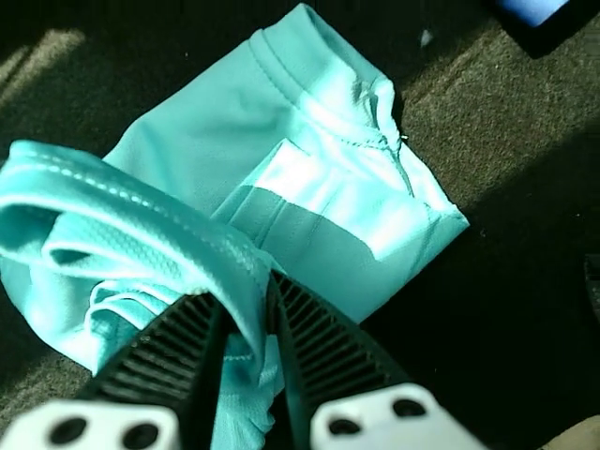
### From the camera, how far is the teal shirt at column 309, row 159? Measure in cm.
That's 19.2 centimeters.

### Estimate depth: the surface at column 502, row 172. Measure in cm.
Somewhere near 20.2 centimeters.

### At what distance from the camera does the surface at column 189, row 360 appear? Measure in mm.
Depth: 91 millimeters.

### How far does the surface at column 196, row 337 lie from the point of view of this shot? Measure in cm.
The depth is 10.1 centimeters.

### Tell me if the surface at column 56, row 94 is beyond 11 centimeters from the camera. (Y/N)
Y.

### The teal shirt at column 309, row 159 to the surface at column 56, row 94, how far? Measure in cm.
roughly 11.7 centimeters

